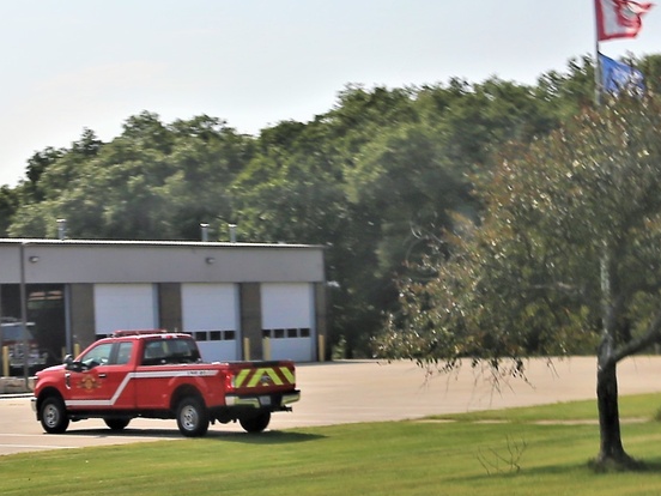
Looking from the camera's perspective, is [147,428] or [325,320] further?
[325,320]

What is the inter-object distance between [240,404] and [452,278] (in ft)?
28.9

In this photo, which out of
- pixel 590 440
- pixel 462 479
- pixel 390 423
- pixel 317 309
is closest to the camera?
pixel 462 479

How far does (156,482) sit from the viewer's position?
16.9 meters

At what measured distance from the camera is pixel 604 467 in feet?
55.2

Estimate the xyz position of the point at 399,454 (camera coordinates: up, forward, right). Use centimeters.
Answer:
(-298, 1988, 99)

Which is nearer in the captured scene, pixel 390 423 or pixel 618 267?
pixel 618 267

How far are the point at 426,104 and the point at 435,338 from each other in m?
60.5

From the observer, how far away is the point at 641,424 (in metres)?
24.7

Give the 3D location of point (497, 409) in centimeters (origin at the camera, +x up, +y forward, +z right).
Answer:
(-348, 2993, 360)

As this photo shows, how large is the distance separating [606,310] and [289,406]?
9.79 meters

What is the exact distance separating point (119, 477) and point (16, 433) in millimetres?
10774

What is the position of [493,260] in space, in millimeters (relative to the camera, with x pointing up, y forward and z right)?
(-153, 16709, 1965)

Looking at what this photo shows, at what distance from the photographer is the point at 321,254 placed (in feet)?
236

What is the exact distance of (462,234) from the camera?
18.7 metres

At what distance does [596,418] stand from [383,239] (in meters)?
47.8

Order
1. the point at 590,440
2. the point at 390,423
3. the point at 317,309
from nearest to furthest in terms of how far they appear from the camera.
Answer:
the point at 590,440, the point at 390,423, the point at 317,309

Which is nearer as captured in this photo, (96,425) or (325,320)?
(96,425)

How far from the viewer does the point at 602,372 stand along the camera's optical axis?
17.3 m

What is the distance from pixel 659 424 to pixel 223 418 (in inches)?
306

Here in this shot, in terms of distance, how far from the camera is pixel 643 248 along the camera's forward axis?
54.2 feet

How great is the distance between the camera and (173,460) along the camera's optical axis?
2020 centimetres

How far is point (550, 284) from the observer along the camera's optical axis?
55.2ft
